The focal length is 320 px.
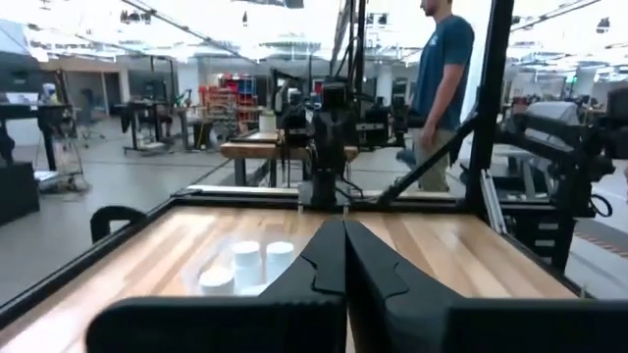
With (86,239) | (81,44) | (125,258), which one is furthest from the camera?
(81,44)

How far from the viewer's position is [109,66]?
4976 millimetres

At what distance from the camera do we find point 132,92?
5050 millimetres

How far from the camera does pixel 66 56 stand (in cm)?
482.2

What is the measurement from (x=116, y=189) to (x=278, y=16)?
10.603ft

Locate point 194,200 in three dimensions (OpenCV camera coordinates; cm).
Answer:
(-30.5, 5.4, 79.9)

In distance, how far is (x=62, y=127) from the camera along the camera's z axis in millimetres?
4061

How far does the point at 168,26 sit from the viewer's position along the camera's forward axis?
15.726ft

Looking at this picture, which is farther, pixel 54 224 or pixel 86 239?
pixel 54 224

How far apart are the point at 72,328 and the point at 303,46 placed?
4898 millimetres

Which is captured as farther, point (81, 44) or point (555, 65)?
point (81, 44)

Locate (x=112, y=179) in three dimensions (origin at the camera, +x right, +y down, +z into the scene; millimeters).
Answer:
(-2616, 10, 4050)

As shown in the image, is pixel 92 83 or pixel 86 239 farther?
pixel 92 83

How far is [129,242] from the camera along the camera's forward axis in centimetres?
58.9

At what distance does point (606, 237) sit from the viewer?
93.27 inches

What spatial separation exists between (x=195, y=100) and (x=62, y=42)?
6.834 feet

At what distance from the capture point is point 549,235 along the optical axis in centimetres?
77.2

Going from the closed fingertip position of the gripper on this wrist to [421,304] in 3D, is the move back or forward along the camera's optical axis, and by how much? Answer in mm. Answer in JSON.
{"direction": "back", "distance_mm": 59}

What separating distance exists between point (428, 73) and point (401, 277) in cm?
191.6

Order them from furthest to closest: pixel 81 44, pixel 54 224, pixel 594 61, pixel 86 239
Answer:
pixel 81 44
pixel 594 61
pixel 54 224
pixel 86 239

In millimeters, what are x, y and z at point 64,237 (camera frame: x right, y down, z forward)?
(-2024, 472, 2526)

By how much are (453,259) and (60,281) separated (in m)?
0.614

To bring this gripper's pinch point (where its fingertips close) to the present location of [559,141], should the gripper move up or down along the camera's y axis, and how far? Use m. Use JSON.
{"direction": "up", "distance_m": 0.111}

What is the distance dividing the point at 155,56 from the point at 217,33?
101.7 cm

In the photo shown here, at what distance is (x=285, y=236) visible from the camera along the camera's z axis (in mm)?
631

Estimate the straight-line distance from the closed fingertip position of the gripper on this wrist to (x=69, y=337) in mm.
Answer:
415

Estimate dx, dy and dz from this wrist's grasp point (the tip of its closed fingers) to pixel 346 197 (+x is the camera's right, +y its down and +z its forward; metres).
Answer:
(0.067, 0.027, 0.686)
